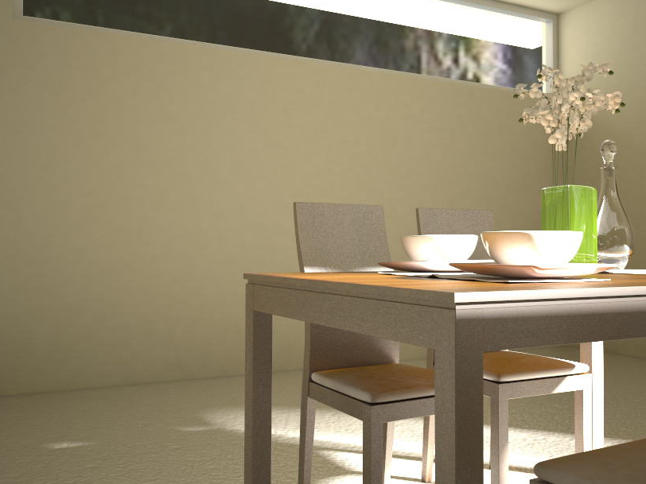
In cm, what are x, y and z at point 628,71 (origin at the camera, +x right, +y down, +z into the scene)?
(247, -139, 559)

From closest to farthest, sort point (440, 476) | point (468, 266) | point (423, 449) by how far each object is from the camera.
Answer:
1. point (440, 476)
2. point (468, 266)
3. point (423, 449)

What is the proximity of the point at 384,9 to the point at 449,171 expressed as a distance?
138 centimetres

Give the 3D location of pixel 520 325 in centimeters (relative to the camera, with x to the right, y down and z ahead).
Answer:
(35, 15, 123)

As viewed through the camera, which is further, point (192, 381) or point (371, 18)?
point (371, 18)

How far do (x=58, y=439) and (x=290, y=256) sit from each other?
2.14 m

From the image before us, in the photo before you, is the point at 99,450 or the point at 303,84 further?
the point at 303,84

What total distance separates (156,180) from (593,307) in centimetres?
365

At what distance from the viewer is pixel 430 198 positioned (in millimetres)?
5522

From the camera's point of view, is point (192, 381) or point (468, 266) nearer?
point (468, 266)

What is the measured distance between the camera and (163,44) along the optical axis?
4588 mm

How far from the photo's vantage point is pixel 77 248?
4351 millimetres

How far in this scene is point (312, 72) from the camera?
5.07 m

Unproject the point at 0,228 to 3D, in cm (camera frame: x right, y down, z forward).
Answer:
(-186, -8, 416)

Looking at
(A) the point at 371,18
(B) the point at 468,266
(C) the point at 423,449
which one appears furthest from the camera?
(A) the point at 371,18

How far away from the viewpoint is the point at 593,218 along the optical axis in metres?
1.97

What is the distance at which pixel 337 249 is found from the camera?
2.38 meters

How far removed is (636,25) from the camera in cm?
552

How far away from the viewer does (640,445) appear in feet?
4.45

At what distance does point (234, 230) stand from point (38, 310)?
1.30 metres

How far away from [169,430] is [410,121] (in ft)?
10.1

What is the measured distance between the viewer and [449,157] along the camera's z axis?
5610 mm

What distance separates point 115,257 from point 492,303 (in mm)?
3605
